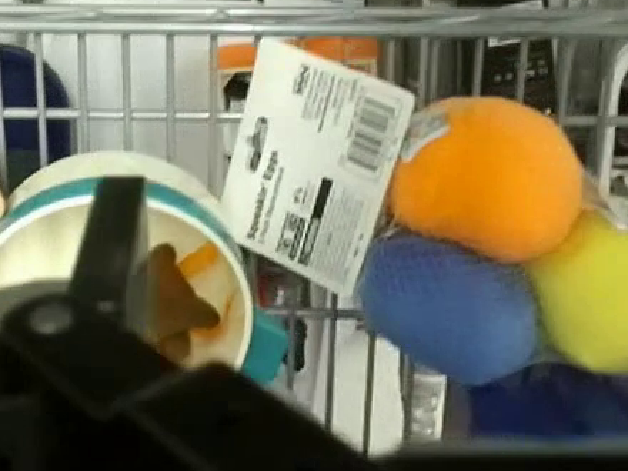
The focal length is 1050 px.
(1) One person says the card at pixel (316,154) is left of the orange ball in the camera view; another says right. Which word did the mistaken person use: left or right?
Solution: right
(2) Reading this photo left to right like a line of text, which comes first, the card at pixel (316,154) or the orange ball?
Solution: the card
